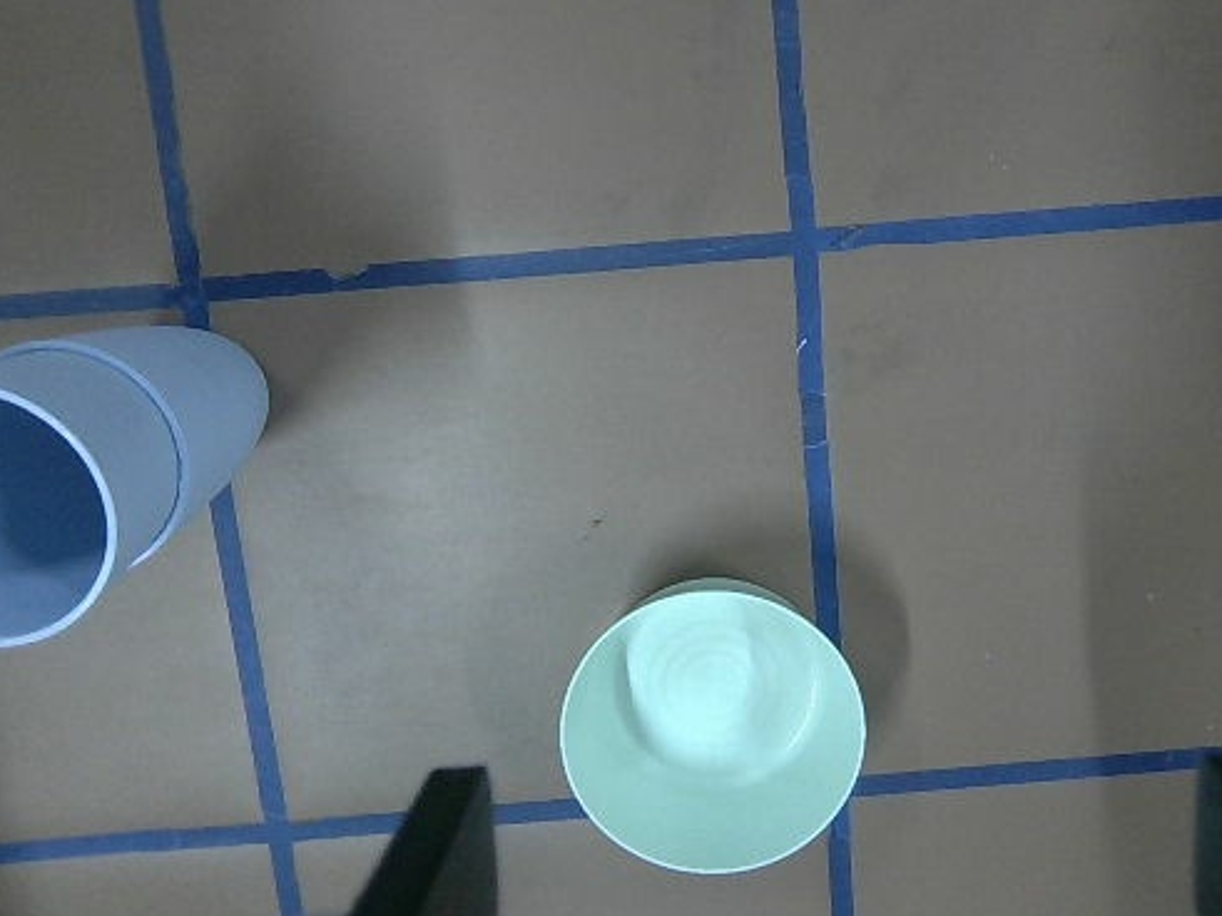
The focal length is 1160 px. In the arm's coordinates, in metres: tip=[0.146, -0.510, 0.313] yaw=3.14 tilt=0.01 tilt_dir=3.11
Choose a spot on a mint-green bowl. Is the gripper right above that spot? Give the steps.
Mint-green bowl: pixel (715, 728)
Where the gripper would land: (772, 425)
Offset right in the picture ≈ -0.027 m
Offset up in the picture ≈ -0.132 m
Picture right, in the arm's axes = (cos(yaw), sin(yaw)) = (cos(3.14), sin(3.14)) = (-1.000, 0.002)
Picture up, in the arm's axes = (-sin(yaw), cos(yaw)) = (-0.002, -1.000)
Move = offset right × picture right + offset up × picture up = -0.027 × (-1.000, 0.002) + (-0.132) × (-0.002, -1.000) = (0.027, 0.132) m
New position = tip + move = (0.146, -0.510) + (0.027, 0.132) = (0.173, -0.378) m
Length of the move = √(0.027² + 0.132²) = 0.135 m
Lined up (within 0.02 m)? 0.135 ≥ 0.02, so no
